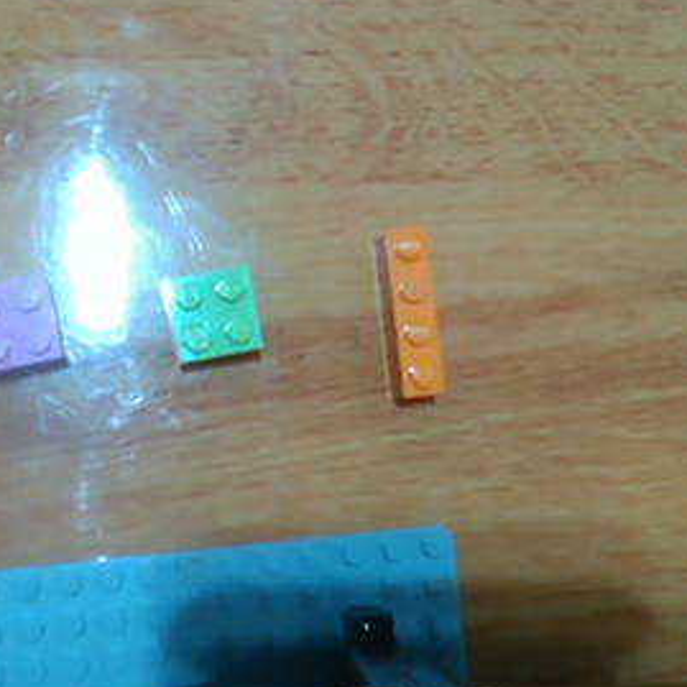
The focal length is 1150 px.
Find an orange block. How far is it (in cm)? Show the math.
Pixel: (404, 243)
Endpoints: (401, 228), (418, 400)
Size in the image = √((418 − 401)² + (400 − 228)²) = 173 px
Actual size ≈ 3.3 cm
Depth = focal length × actual size ÷ size in the image = 1150 × 3.3 ÷ 173 = 21.9 cm
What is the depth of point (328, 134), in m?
0.227
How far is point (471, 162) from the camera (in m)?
0.229
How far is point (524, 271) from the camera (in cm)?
22.9
